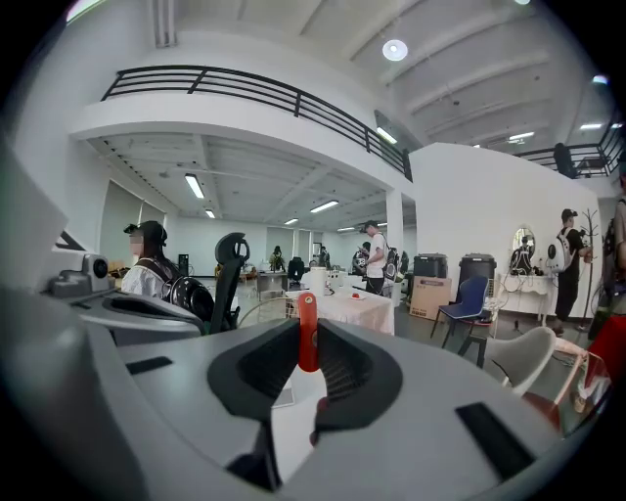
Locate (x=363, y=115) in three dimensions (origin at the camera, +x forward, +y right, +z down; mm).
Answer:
(2661, 1215, -3084)

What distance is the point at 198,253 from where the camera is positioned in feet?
15.374

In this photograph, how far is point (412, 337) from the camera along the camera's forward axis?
1.493m

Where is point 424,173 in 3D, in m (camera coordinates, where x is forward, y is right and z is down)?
(2.788, 2.677, -1.762)

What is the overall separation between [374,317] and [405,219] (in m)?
5.174

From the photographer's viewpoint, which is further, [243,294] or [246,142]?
[243,294]

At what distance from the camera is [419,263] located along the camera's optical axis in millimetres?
2299

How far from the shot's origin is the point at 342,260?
19.368ft

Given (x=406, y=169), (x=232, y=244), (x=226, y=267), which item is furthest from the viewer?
(x=406, y=169)

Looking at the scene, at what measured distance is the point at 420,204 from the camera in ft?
9.656

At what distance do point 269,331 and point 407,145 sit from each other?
7.378 meters

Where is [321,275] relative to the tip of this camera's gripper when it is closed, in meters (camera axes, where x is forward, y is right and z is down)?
(1.183, 0.095, 0.193)

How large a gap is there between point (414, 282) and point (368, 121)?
3650 mm

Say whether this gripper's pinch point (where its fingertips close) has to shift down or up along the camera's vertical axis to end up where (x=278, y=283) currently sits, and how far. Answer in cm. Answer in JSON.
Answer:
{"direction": "down", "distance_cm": 98.2}

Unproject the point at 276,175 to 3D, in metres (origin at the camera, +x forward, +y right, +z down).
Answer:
(2.826, -0.724, -1.489)

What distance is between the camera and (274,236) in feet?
17.787

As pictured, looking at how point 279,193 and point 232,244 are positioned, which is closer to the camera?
point 232,244

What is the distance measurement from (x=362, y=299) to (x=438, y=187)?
127.16 inches

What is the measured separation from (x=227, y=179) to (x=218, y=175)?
0.233 m

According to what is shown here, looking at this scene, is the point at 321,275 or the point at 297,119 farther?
the point at 297,119

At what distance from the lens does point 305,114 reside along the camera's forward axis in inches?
71.96

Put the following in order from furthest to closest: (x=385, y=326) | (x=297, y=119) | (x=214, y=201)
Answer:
(x=214, y=201) → (x=297, y=119) → (x=385, y=326)

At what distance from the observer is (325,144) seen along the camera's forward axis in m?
1.783

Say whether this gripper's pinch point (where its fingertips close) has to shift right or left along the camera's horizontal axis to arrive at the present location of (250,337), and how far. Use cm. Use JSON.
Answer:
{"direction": "left", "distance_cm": 2.7}

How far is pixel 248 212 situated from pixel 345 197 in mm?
3270

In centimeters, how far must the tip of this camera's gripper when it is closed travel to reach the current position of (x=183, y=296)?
83.8

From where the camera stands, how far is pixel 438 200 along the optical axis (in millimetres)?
2533
